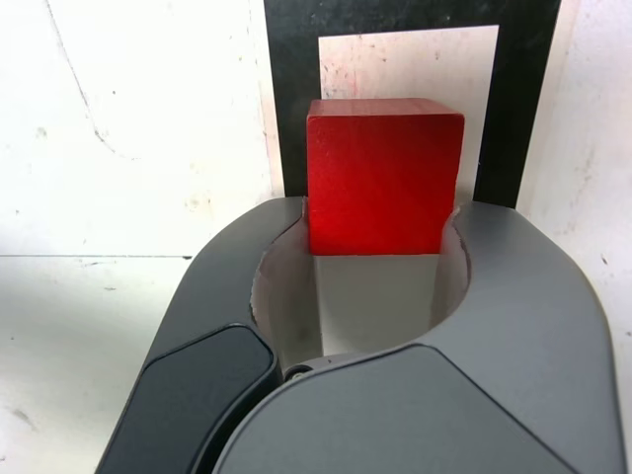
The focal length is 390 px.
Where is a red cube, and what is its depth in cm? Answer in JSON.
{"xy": [382, 155], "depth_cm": 11.3}
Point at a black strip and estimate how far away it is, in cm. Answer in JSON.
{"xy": [297, 22], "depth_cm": 13.4}
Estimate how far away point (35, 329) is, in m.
0.228
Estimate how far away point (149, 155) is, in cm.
16.4
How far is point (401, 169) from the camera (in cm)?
11.4
